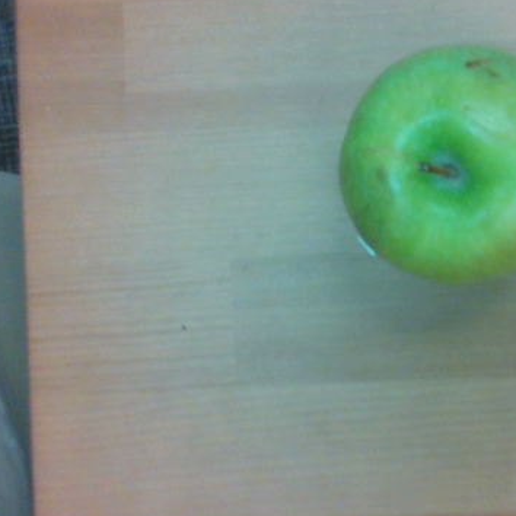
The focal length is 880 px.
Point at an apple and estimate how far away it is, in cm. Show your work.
Pixel: (459, 155)
Opposite edges: (459, 45), (459, 282)
Span in pixels = 282 - 45 = 237 px
Physical span ~ 6.8 cm
Distance from the camera = focal length * physical span / span in pixels = 880 * 6.8 / 237 = 25.2 cm
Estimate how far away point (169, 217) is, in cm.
29.6
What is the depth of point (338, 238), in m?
0.295
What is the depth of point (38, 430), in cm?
29.7
